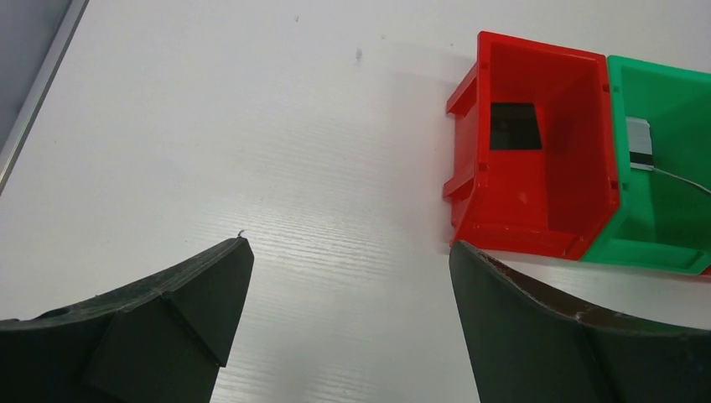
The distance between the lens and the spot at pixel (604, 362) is 0.053 meters.
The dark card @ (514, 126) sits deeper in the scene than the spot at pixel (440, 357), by 0.061 meters.
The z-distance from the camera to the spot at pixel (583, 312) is 0.074 meters.
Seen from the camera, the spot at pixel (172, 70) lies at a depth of 0.349 meters.
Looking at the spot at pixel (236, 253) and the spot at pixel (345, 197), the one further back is the spot at pixel (345, 197).
